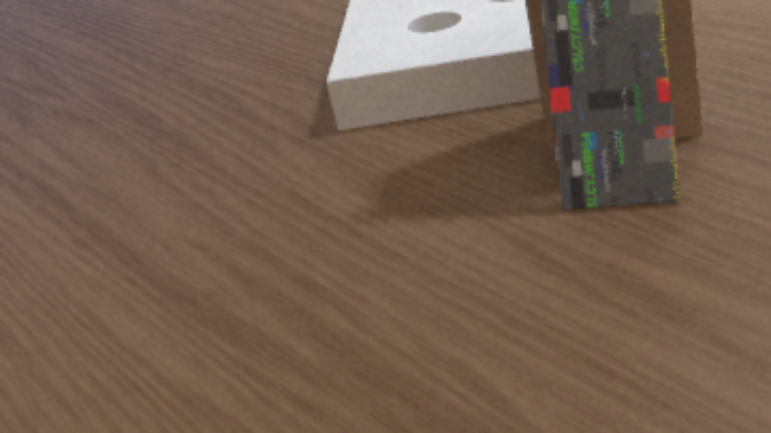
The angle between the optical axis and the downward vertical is 61°.
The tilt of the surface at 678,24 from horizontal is 90°.
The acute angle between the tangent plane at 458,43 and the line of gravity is 90°.
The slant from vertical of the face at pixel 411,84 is 0°.
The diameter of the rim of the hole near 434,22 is 1.0 in.
